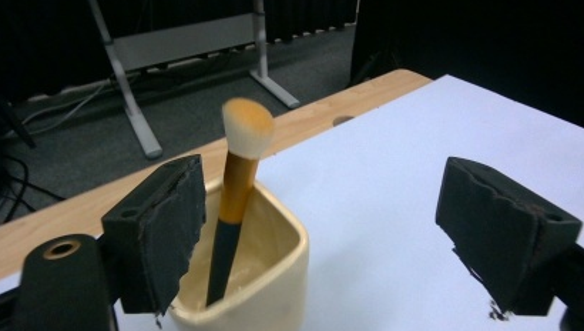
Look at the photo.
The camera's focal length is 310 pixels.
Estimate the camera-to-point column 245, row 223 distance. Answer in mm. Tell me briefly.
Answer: Somewhere near 241 mm.
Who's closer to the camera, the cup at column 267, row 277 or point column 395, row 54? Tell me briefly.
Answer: That's the cup at column 267, row 277.
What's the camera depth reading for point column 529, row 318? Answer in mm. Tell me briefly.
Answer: The depth is 252 mm.
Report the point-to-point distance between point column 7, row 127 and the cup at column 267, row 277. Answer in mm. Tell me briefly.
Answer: Somewhere around 1921 mm.
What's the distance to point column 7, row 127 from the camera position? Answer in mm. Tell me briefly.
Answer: It's roughly 1491 mm from the lens.
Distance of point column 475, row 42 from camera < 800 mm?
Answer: no
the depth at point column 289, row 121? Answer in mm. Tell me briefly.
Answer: Approximately 497 mm.
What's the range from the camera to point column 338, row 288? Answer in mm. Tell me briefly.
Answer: About 270 mm from the camera.
